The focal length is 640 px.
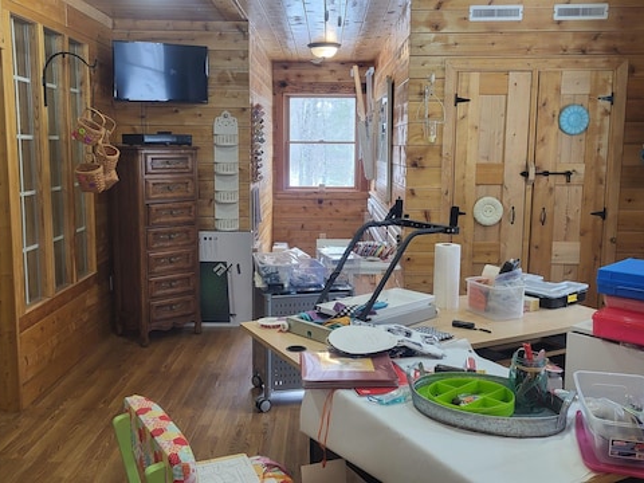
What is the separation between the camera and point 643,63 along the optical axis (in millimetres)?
4462

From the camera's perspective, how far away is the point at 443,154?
14.8ft

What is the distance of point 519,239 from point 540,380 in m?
3.06

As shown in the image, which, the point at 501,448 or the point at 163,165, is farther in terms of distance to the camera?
the point at 163,165

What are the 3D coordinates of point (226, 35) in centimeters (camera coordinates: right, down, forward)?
(-76, -162, 504)

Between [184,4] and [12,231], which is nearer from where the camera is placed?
[12,231]

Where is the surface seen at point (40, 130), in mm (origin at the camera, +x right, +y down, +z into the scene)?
(-1650, -650, 3721)

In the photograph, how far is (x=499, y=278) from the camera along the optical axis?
2821 millimetres

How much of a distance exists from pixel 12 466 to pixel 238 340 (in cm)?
216

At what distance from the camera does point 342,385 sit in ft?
6.15

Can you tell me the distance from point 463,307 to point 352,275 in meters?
1.72

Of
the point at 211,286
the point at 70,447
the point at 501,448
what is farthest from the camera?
the point at 211,286

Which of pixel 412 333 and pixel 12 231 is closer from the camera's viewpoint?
pixel 412 333

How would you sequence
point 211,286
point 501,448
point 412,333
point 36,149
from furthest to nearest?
1. point 211,286
2. point 36,149
3. point 412,333
4. point 501,448

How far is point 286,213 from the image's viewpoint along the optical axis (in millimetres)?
8677

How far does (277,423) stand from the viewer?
3435 millimetres

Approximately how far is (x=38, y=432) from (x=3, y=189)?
127 cm

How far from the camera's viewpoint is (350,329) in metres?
2.23

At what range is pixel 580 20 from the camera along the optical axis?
4425 mm

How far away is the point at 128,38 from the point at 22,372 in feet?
9.13

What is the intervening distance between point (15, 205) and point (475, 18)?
3.17m

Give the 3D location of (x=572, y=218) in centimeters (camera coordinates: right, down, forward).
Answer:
(177, -17, 461)

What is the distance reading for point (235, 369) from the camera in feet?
14.0
